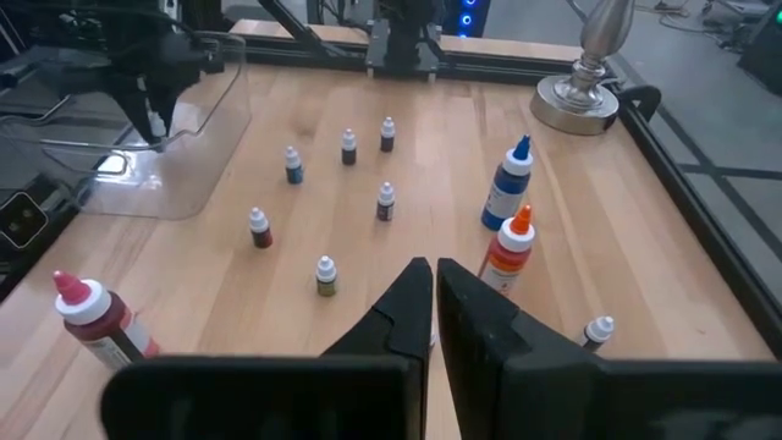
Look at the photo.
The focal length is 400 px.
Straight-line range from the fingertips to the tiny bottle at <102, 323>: 26.8 cm.
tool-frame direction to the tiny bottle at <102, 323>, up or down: Down.
